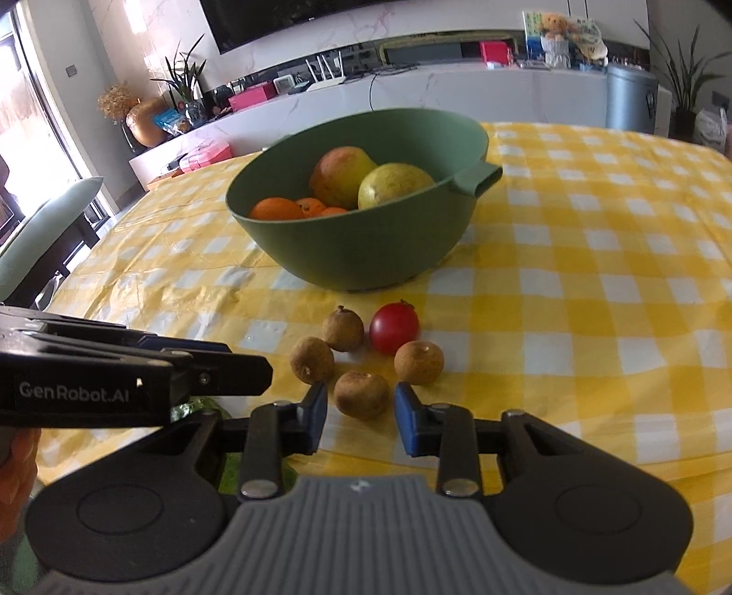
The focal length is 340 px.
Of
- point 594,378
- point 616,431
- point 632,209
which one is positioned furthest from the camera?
point 632,209

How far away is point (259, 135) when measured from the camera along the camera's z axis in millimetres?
1696

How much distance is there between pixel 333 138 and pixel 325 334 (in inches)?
8.10

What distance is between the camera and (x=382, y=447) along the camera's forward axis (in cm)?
16.2

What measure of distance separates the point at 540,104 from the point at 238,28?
1.631m

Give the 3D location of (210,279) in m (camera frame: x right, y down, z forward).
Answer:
(-0.143, -0.028, 0.303)

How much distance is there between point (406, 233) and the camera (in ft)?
0.601

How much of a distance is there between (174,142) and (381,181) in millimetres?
2248

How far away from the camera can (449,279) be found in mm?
231

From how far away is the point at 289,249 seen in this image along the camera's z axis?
0.197m

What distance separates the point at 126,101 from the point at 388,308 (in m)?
2.652

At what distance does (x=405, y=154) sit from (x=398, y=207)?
0.166 meters

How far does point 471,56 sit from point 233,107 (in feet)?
4.587

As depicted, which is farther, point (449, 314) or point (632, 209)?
point (632, 209)

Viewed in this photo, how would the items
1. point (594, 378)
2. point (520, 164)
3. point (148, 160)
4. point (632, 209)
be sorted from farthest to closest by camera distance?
point (148, 160) > point (520, 164) > point (632, 209) > point (594, 378)

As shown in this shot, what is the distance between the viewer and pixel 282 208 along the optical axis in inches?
9.19

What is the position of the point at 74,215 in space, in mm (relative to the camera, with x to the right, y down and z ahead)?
(-765, -248, 648)

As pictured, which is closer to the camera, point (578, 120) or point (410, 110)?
point (410, 110)

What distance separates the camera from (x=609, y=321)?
0.570 ft

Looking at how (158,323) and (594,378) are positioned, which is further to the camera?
(158,323)

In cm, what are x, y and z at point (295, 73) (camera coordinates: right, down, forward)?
(-37.6, -134.6, 160.9)

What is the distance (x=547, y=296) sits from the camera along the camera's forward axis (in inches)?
7.89

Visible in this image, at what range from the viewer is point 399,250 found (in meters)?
0.194
